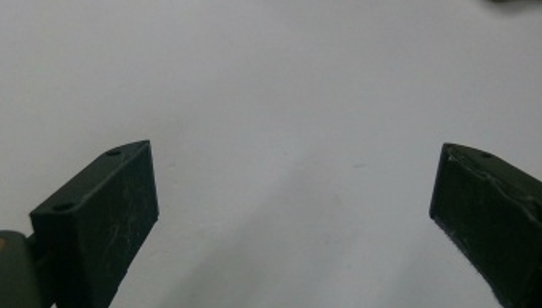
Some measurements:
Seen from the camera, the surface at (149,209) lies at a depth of 10.0cm.
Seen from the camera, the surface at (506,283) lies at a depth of 7.5cm.
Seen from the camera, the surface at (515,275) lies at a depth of 7.2cm.
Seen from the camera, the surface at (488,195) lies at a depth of 7.9cm.
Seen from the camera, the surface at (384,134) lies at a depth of 19.1cm.
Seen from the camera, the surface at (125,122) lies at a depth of 17.9cm.
